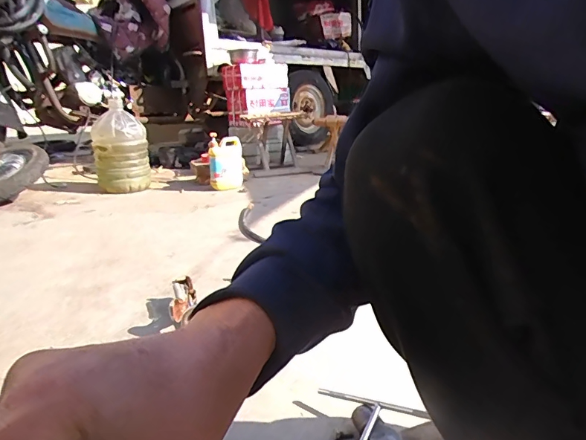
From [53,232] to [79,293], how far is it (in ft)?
1.471

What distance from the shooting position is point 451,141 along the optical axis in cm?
20.6

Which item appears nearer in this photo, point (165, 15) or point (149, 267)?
point (149, 267)

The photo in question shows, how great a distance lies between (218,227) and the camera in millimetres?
1323

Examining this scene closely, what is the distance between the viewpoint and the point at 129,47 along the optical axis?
7.661ft

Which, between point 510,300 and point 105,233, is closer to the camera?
point 510,300

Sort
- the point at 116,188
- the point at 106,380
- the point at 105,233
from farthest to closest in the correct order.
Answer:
the point at 116,188
the point at 105,233
the point at 106,380

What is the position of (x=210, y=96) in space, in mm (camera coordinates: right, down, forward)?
(-489, -732, 2455)

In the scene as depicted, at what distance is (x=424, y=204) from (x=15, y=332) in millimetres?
854

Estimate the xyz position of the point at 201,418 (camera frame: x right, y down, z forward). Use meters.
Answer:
(-0.039, 0.085, 0.178)

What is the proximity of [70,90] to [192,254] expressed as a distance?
1751 mm

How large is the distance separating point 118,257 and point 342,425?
0.760 meters

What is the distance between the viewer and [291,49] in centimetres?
272.1

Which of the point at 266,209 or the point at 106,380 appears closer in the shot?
the point at 106,380

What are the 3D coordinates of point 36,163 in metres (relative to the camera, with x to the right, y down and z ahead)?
(-0.910, -0.202, 1.463)

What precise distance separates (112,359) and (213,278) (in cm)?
84.0

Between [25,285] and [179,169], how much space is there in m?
1.367

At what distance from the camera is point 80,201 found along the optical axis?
1.546 meters

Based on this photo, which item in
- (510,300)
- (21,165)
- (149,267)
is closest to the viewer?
(510,300)

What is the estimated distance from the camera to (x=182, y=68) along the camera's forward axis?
2.354 metres

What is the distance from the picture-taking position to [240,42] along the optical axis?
247.3 cm

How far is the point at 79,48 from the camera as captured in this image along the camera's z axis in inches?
94.02

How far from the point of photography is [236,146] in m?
1.841
